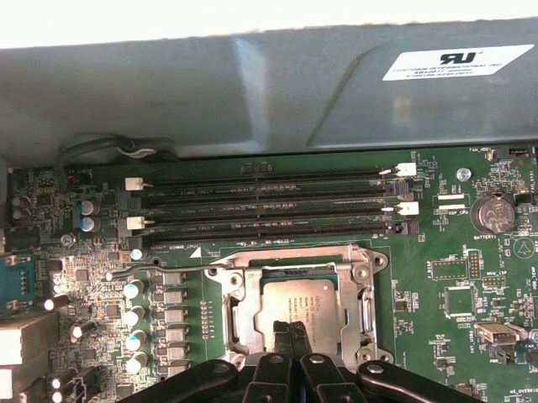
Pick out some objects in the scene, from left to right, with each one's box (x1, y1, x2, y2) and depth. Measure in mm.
- green motherboard: [0, 144, 538, 403]; 189 mm
- cylindrical capacitor: [12, 196, 31, 209]; 186 mm
- cylindrical capacitor: [12, 209, 31, 220]; 184 mm
- cylindrical capacitor: [44, 294, 71, 311]; 179 mm
- cylindrical capacitor: [50, 367, 77, 390]; 175 mm
- black cable: [53, 135, 174, 192]; 162 mm
- cylindrical capacitor: [72, 321, 97, 338]; 176 mm
- cylindrical capacitor: [79, 201, 100, 216]; 181 mm
- cylindrical capacitor: [79, 217, 100, 232]; 181 mm
- cylindrical capacitor: [123, 306, 145, 327]; 180 mm
- cylindrical capacitor: [123, 280, 145, 300]; 180 mm
- cylindrical capacitor: [125, 352, 148, 374]; 180 mm
- cylindrical capacitor: [125, 330, 147, 352]; 179 mm
- black RAM slot: [148, 222, 419, 249]; 174 mm
- black RAM slot: [152, 170, 394, 190]; 187 mm
- metal CPU socket bracket: [204, 244, 393, 371]; 182 mm

